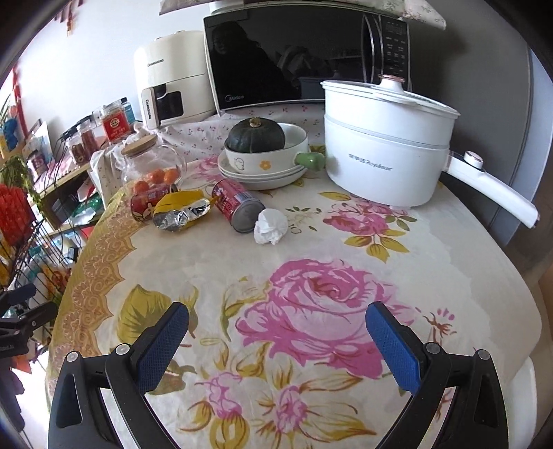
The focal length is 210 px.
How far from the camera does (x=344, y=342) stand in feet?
0.58

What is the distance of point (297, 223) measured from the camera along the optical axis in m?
0.29

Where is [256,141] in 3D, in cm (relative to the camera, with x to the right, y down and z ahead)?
(-3.4, -16.1, 30.9)

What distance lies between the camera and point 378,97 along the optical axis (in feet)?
0.60

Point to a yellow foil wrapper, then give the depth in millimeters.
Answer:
(181,212), 287 millimeters

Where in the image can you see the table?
(466,262)

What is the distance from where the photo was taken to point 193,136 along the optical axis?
0.46 m

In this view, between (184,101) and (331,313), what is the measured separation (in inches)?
22.65

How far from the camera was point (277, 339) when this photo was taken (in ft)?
0.61

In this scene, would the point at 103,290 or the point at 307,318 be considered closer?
the point at 307,318

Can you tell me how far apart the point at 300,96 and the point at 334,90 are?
193mm

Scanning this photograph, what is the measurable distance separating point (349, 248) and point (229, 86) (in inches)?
15.52

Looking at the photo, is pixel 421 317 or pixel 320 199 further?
pixel 320 199

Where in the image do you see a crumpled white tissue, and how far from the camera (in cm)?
(270, 226), 24.2 cm

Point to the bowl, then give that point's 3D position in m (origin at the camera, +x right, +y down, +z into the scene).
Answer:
[272,157], at (-0.008, -0.131, 0.307)

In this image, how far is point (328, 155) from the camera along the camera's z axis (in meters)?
0.32

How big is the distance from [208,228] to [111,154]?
0.49m

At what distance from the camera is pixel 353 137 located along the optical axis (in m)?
0.25

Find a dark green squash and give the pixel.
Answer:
(255, 136)

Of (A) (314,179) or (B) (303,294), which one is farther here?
(A) (314,179)

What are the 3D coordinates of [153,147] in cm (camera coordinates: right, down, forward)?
(-23.8, -18.3, 32.8)

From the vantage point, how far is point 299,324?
19.3 centimetres

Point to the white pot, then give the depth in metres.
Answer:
[384,148], 0.232 metres
